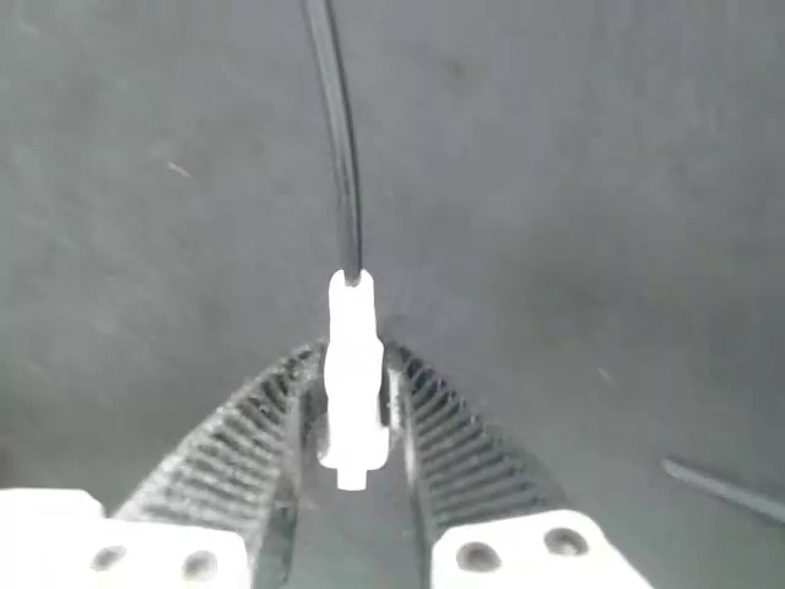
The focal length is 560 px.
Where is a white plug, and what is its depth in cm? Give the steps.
Pixel: (358, 447)
Edges: (323, 379), (380, 381)
Size in pixels = √((380 - 323)² + (381 - 379)²) = 57 px
Physical size ≈ 1.2 cm
Depth = focal length · physical size / size in pixels = 560 · 1.2 / 57 = 11.8 cm
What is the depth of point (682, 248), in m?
0.205
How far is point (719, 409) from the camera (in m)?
0.211
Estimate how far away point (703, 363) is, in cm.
20.9
